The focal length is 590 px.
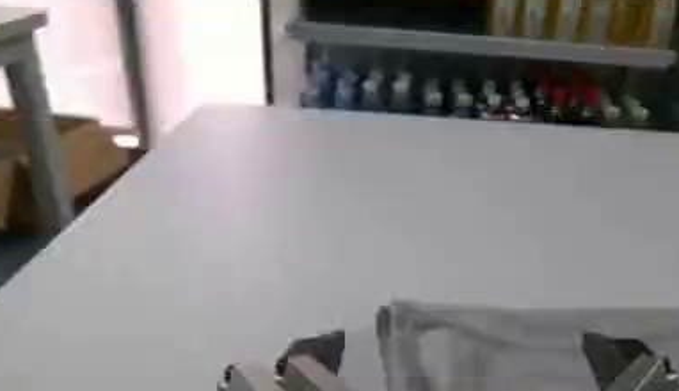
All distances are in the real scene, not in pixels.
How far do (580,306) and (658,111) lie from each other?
122.8cm

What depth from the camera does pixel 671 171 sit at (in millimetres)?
507

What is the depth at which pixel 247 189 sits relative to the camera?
47.6cm

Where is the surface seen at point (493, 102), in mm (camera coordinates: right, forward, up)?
(369, 1369, 223)

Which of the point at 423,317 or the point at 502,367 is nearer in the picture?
the point at 502,367

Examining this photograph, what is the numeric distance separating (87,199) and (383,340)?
6.236 feet

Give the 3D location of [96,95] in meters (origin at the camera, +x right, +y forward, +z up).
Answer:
(-0.841, 2.227, 0.354)

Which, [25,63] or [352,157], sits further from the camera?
[25,63]

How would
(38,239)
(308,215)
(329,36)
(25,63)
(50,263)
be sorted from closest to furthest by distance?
(50,263) < (308,215) < (25,63) < (329,36) < (38,239)

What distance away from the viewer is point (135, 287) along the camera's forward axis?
0.36 m

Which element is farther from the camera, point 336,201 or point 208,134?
point 208,134

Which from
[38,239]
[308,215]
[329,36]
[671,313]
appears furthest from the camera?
[38,239]

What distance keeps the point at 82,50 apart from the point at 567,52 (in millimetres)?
1653

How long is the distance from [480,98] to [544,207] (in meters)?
1.02

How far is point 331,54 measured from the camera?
1.62 metres

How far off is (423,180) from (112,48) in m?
1.90

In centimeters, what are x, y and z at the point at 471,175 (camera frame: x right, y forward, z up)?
(11.6, 50.1, 1.8)

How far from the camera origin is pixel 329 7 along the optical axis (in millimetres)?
1372

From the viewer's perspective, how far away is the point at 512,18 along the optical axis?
1.29 meters

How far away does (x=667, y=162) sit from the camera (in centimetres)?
52.8

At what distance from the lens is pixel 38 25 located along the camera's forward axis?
1062 millimetres

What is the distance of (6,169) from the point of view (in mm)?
1814

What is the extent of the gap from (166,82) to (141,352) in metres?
1.94
